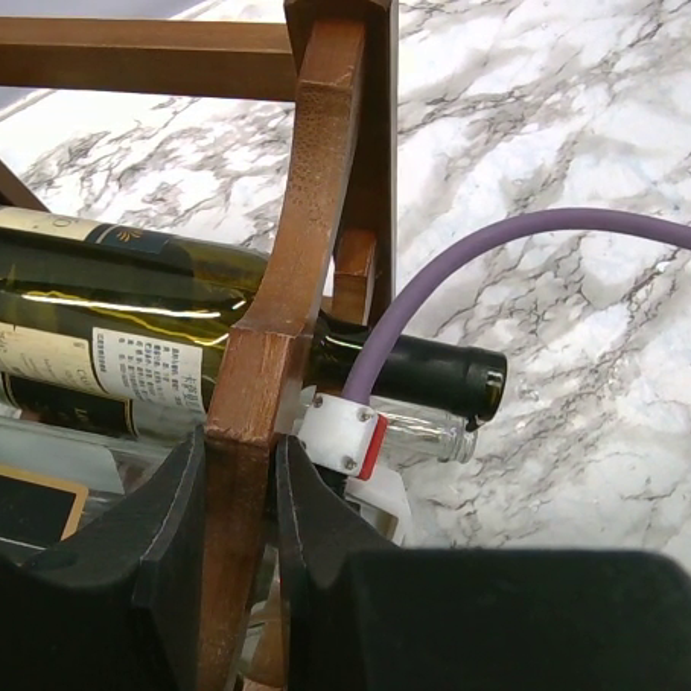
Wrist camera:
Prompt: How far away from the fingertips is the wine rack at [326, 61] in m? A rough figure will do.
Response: 0.11 meters

